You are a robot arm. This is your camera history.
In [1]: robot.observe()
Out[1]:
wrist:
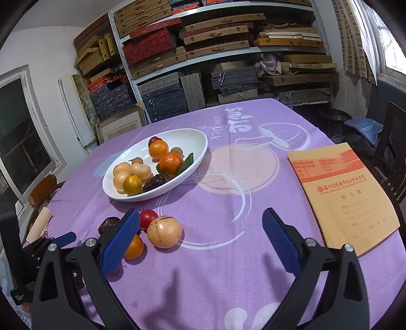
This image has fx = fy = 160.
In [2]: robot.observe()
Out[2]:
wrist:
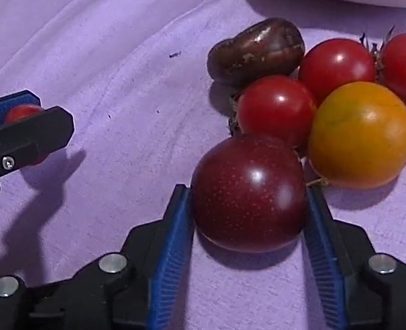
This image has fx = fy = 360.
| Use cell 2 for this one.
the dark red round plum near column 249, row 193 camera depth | 4 inches. |
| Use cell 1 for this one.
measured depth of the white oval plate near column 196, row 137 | 15 inches. |
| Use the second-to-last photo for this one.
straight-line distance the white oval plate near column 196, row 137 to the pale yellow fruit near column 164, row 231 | 10 inches. |
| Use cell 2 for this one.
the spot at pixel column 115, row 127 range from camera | 7 inches. |
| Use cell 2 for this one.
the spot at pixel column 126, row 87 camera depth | 8 inches. |
